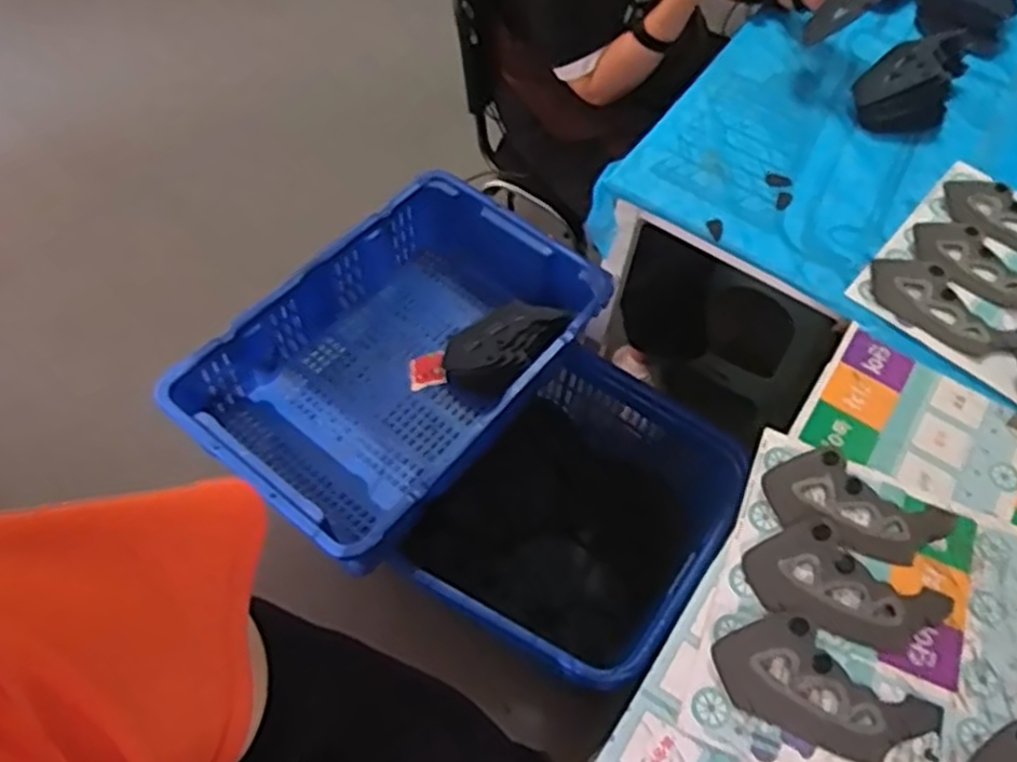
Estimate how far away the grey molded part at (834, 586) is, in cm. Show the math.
Opposite edges: (755, 545), (913, 637)
Actual size ~ 20.5 cm
Apparent size = sqrt((913 - 755)**2 + (637 - 545)**2) = 183 px
Focal length ~ 810 px
Distance from the camera = focal length * actual size / apparent size = 810 * 20.5 / 183 = 90.7 cm
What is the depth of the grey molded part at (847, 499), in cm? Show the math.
Opposite edges: (772, 468), (921, 549)
Actual size ~ 20.5 cm
Apparent size = sqrt((921 - 772)**2 + (549 - 468)**2) = 170 px
Distance from the camera = focal length * actual size / apparent size = 810 * 20.5 / 170 = 97.7 cm
